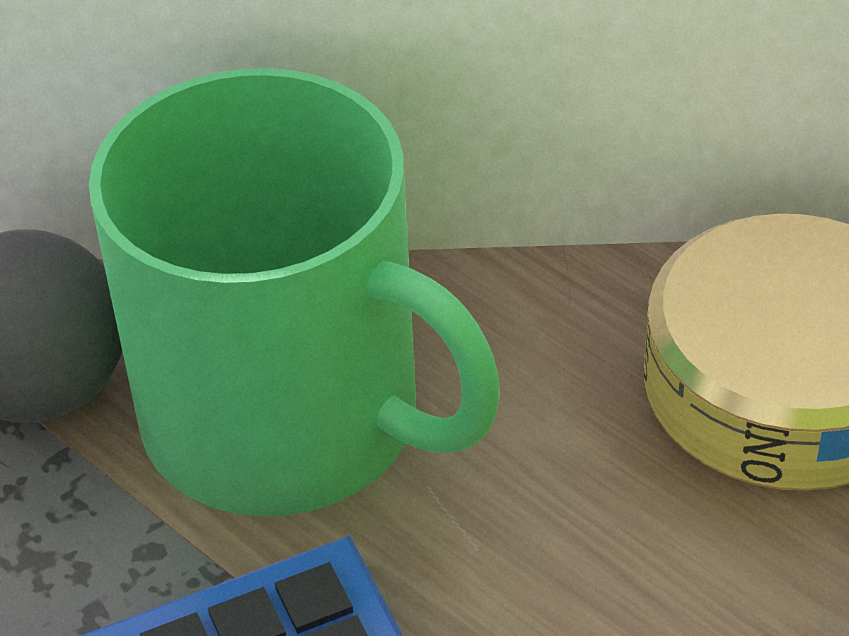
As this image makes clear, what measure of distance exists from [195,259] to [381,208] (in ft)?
0.33

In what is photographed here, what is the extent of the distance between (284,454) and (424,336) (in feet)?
0.27

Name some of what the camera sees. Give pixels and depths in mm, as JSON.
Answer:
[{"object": "mug", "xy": [286, 342], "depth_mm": 514}]

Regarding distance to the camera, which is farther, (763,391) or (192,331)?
(763,391)

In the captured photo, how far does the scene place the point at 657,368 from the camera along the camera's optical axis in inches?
22.34

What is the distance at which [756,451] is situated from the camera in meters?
0.55

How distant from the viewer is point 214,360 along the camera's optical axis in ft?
1.70

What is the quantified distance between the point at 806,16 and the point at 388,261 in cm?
14.9

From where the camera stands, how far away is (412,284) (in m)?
0.51

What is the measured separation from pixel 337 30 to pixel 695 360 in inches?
5.50

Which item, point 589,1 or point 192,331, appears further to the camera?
point 589,1

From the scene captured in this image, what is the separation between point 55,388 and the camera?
1.843 ft

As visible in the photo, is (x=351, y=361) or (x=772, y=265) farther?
(x=772, y=265)

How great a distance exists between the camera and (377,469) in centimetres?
57.1

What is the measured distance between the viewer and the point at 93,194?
20.43 inches

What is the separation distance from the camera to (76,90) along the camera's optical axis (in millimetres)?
587

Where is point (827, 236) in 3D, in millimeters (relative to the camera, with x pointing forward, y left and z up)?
(586, -119, 24)

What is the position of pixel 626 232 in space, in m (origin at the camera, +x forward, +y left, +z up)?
(0.633, -0.065, 0.027)
